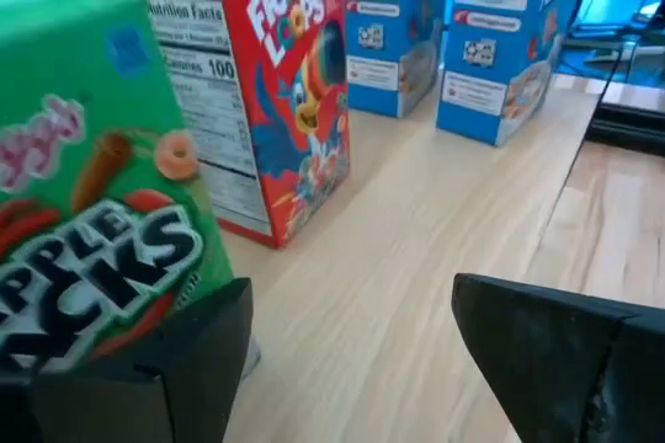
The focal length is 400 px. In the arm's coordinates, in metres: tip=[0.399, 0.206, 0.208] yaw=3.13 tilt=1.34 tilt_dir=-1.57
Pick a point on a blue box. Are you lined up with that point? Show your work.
Blue box: at (505, 32)
Going straight down, the gripper lands at: (354, 394)
Offset right in the picture ≈ 0.089 m
Offset up in the picture ≈ 0.137 m
Picture right, in the arm's axes = (cos(yaw), sin(yaw)) = (cos(3.13), sin(3.13)) = (-1.000, 0.012)
Picture up, in the arm's axes = (-sin(yaw), cos(yaw)) = (-0.012, -1.000)
Move = offset right · picture right + offset up · picture up = 0.089 · (-1.000, 0.012) + 0.137 · (-0.012, -1.000) = (-0.091, -0.136) m
Goal = tip + move = (0.399, 0.206) + (-0.091, -0.136) = (0.308, 0.070) m
Distance to move = √((-0.091)² + (-0.136)²) = 0.164 m
Lined up (within 0.02 m)? 0.164 ≥ 0.02, so no
